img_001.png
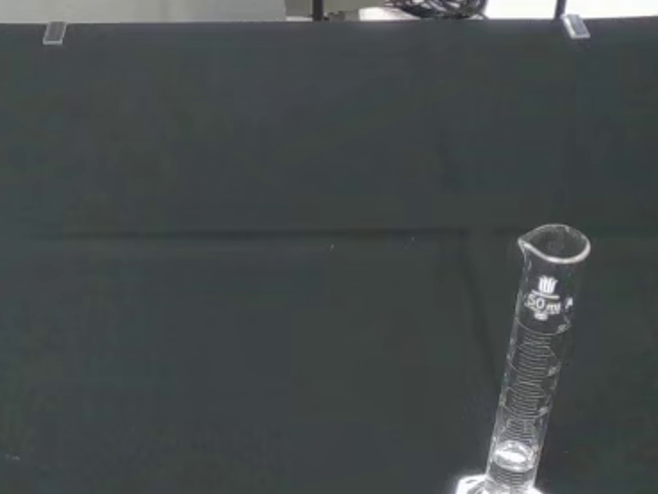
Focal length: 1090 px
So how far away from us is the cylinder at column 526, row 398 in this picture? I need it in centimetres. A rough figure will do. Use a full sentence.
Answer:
The z-distance from the camera to the cylinder at column 526, row 398 is 53 centimeters.
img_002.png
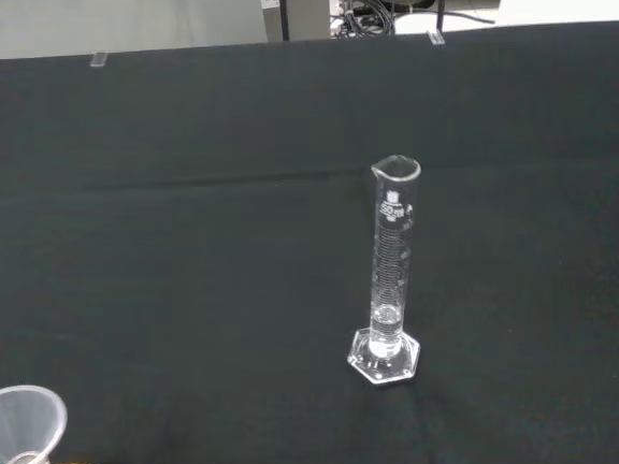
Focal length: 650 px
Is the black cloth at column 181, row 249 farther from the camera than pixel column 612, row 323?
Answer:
Yes
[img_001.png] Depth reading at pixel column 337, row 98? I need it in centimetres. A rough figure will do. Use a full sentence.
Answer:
In camera coordinates, pixel column 337, row 98 has a depth of 96 centimeters.
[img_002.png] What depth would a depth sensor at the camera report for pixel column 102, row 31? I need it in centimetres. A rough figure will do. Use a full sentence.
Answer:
Looking through the camera, pixel column 102, row 31 is about 204 centimeters away.
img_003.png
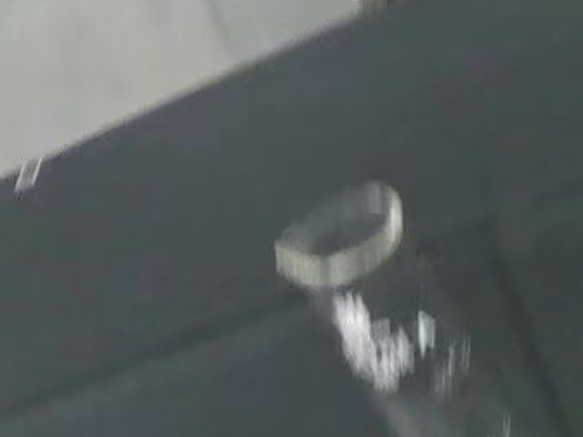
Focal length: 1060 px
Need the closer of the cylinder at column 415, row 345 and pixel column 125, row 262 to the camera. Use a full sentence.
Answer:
From the camera's viewpoint, the closer of the cylinder at column 415, row 345 and pixel column 125, row 262 is the cylinder at column 415, row 345.
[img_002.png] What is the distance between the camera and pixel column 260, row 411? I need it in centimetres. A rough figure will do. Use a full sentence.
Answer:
The range from the camera to pixel column 260, row 411 is 52 centimeters.
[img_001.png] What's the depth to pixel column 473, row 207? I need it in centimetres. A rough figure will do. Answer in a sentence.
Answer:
The distance between the camera and pixel column 473, row 207 comes out to 84 centimeters.
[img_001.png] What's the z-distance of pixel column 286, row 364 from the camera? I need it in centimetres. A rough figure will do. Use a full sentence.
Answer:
Along the camera's viewing axis, pixel column 286, row 364 is 70 centimeters out.
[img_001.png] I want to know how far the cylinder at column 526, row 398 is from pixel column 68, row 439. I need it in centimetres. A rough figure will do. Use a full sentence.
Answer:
The distance of the cylinder at column 526, row 398 from pixel column 68, row 439 is about 28 centimeters.
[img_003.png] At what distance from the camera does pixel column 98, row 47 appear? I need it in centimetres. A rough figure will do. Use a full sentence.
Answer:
The image puts pixel column 98, row 47 at a depth of 191 centimeters.
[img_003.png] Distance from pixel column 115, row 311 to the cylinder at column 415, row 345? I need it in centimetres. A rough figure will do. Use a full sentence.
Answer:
Measured in 3D, the distance from the cylinder at column 415, row 345 to pixel column 115, row 311 is 43 centimeters.
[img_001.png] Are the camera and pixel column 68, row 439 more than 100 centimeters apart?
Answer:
No
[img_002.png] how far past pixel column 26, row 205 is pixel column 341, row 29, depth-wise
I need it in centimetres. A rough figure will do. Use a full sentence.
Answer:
Along the depth axis, pixel column 341, row 29 lies beyond pixel column 26, row 205 by 185 centimeters.
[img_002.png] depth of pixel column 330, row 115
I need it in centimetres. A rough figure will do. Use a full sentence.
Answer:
Along the camera's viewing axis, pixel column 330, row 115 is 84 centimeters out.
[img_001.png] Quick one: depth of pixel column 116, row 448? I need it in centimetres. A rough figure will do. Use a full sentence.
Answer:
Seen from the camera, pixel column 116, row 448 lies at a depth of 64 centimeters.
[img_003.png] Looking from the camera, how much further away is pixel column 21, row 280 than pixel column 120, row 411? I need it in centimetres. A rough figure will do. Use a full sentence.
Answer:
The extra depth of pixel column 21, row 280 over pixel column 120, row 411 is 18 centimeters.
